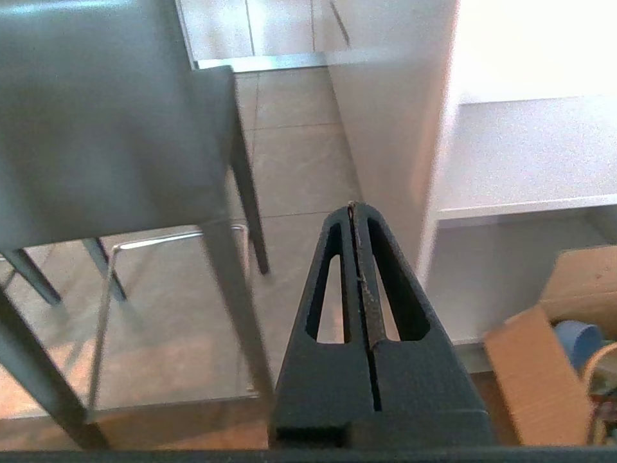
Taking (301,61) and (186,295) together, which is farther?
(301,61)

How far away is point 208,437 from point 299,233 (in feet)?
1.906

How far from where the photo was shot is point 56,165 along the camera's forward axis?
0.411 m

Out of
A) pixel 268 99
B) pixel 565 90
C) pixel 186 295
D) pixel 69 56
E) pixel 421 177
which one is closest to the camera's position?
pixel 69 56

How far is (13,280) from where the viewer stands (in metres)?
1.140

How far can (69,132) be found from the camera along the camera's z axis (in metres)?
0.392

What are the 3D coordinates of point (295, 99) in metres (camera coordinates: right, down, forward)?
(-0.056, -0.578, 1.813)

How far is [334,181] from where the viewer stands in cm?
135.4

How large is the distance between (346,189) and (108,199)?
3.095ft

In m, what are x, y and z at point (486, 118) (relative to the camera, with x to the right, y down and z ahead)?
(0.315, -0.200, 0.717)

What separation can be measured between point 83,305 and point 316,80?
1.400 metres

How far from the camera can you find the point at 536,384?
24.47 inches

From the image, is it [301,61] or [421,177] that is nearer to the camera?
[421,177]

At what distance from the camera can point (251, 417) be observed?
809 mm

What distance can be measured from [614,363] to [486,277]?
26.5 cm

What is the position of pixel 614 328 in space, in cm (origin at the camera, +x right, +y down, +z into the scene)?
(56.9, 18.0, 74.1)

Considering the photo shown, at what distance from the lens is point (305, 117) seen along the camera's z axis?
1.688m

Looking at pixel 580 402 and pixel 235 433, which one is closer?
pixel 580 402

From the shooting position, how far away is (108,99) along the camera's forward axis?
37.9 cm

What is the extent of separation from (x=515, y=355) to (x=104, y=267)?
0.886 meters

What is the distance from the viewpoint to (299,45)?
203.5 centimetres

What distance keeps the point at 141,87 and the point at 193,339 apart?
0.698 m

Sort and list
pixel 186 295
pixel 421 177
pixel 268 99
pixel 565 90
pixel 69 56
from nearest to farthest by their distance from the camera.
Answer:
pixel 69 56, pixel 421 177, pixel 565 90, pixel 186 295, pixel 268 99
